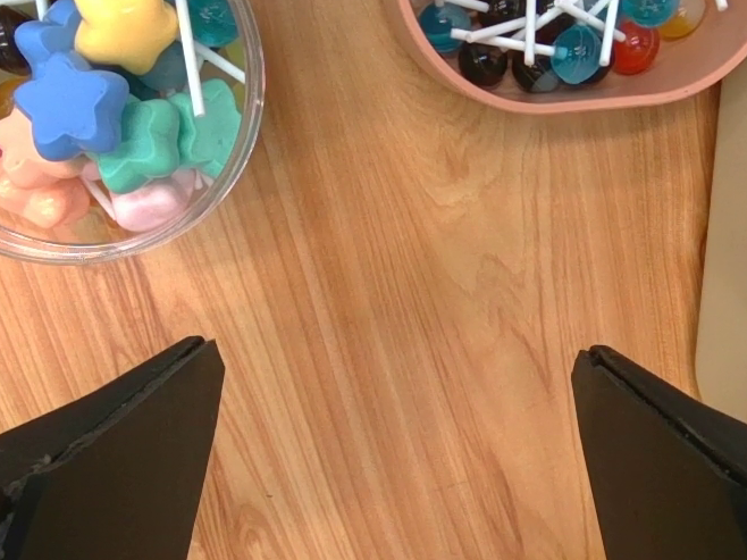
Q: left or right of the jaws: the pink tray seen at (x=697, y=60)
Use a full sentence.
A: Aligning the TCP with the pink tray seen at (x=697, y=60) requires a shift to the right.
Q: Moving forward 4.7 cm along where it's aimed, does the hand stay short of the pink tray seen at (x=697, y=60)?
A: yes
